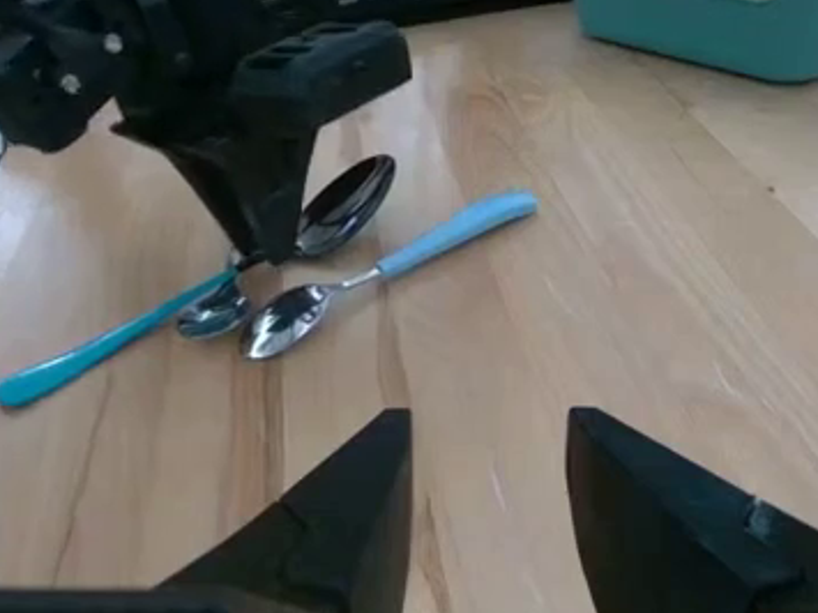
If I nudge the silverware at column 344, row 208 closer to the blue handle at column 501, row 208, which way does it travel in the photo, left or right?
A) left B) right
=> B)
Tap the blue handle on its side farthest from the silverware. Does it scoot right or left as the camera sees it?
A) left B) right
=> A)
